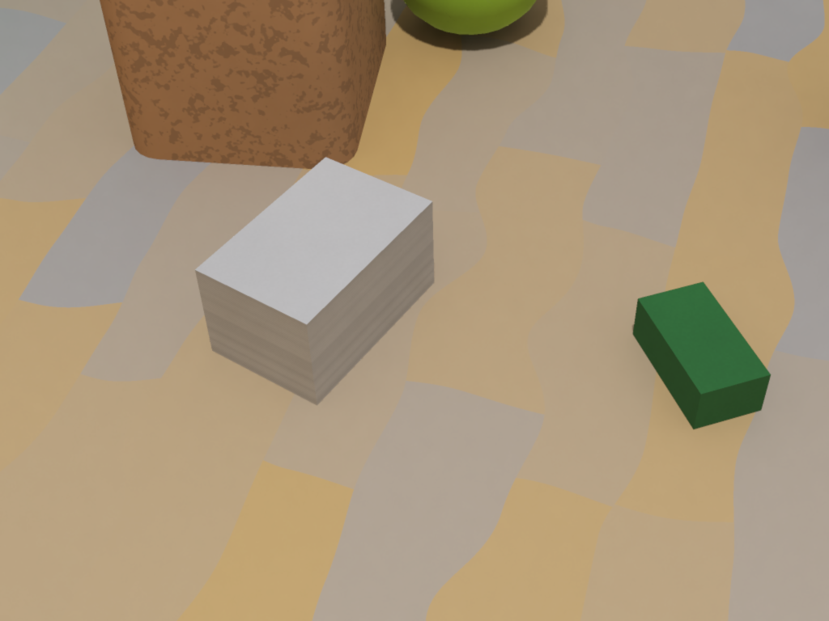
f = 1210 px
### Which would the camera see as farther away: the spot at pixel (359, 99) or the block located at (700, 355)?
The spot at pixel (359, 99)

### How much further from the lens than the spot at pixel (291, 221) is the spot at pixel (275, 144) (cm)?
6.4 centimeters

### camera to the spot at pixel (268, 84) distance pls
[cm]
39.1 centimeters

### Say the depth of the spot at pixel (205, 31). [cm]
37.9 centimeters

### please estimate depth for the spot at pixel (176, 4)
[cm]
37.4 centimeters

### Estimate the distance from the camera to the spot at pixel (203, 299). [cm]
33.8 centimeters

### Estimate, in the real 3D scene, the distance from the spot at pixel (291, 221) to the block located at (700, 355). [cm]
12.0 centimeters

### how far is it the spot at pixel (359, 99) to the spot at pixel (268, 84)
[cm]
3.8 centimeters

